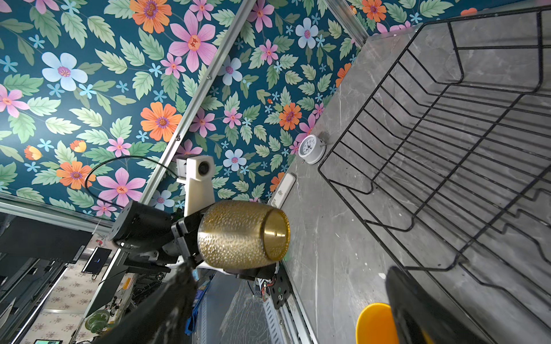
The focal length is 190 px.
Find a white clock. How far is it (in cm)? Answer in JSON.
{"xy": [312, 146], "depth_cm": 63.6}
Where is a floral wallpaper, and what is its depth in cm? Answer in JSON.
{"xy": [104, 66], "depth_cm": 53.8}
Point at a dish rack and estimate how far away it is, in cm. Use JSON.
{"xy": [440, 153], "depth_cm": 36.0}
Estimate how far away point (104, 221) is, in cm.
66.0
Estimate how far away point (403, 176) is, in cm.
39.9
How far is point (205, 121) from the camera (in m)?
0.679
